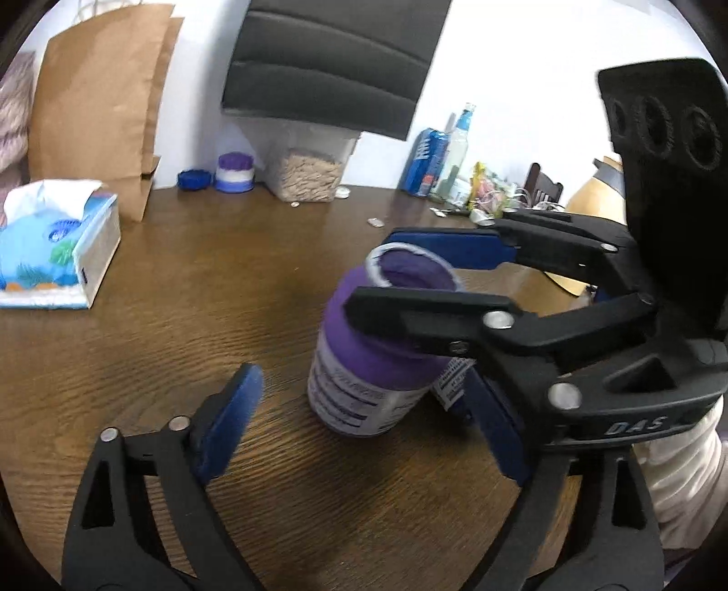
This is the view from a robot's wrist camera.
How far does point column 263, row 281 lie from the point of view of this shot?
=> It's about 216 millimeters away.
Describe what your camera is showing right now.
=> A black gripper is around a purple container on a dark wooden tabletop, with a paper bag, a tissue pack, a clear tub, a can and a bottle further back.
Find which of the desk at pixel column 191, row 318 and point column 400, row 468 lies farther from the camera.
=> The desk at pixel column 191, row 318 is the more distant one.
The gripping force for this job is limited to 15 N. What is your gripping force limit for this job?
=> The gripping force limit is 15 N.
What's the as-the-crow-flies distance from the spot at pixel column 382, row 346 to the desk at pixel column 191, row 318?
=> My estimate is 137 millimeters.
The spot at pixel column 382, row 346 is how far from the camera?
=> It's roughly 99 millimeters from the lens.
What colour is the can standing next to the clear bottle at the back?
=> Mostly blue
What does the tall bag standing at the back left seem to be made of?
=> It seems to be made of brown paper.
